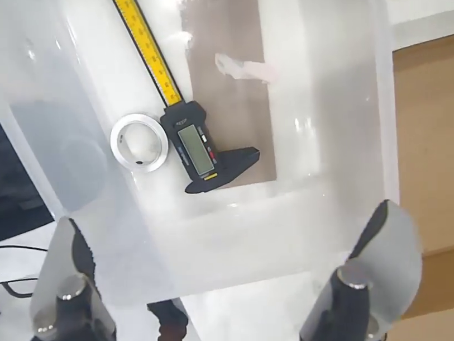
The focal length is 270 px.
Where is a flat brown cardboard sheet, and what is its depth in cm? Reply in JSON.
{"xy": [224, 23], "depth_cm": 19.5}
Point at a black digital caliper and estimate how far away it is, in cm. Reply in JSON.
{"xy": [191, 145], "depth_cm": 21.7}
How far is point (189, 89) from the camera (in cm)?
21.4
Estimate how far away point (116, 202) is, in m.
0.24
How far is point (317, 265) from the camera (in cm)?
16.6
